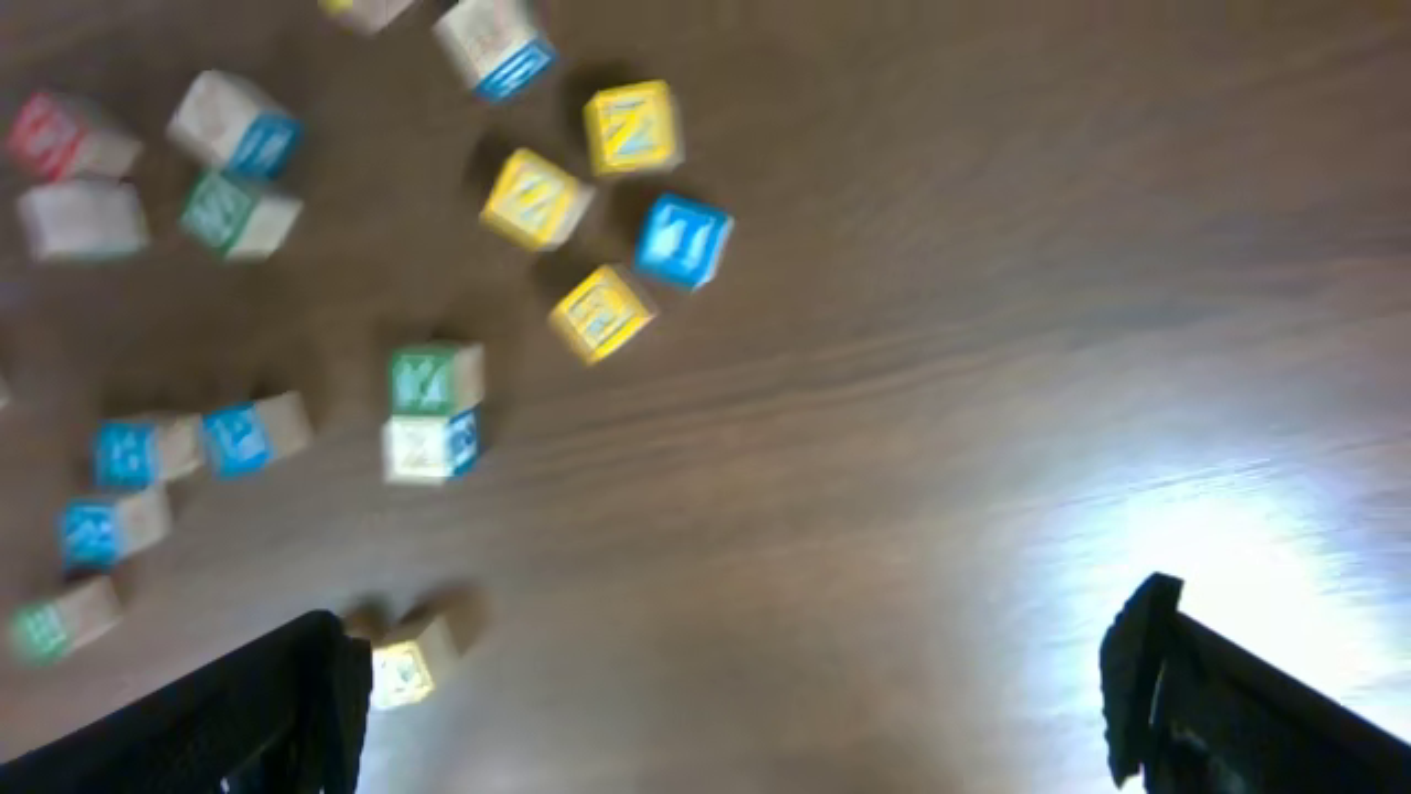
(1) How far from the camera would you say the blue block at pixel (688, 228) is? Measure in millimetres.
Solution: Approximately 305 millimetres.
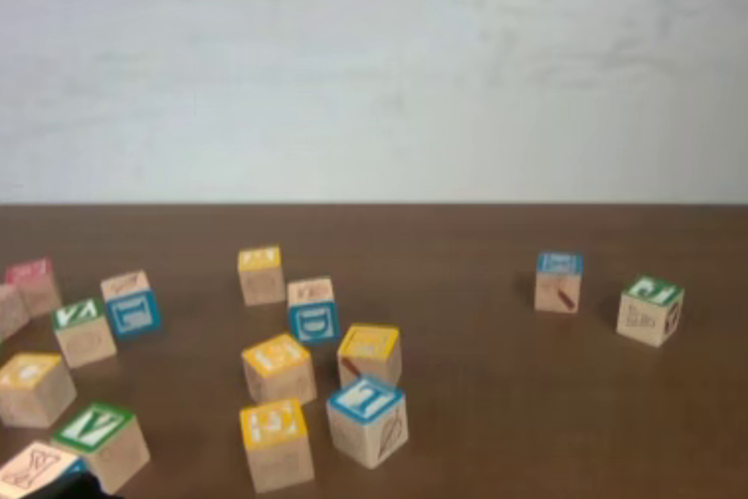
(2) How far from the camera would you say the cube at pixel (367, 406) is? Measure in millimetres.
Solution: Approximately 326 millimetres.
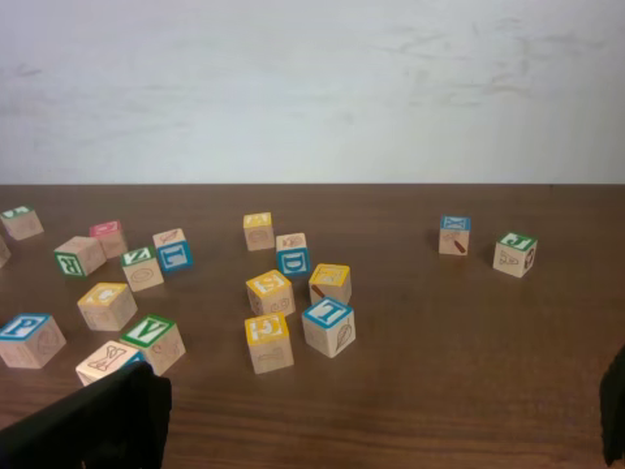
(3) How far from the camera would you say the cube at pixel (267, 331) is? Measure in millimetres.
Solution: Approximately 315 millimetres.
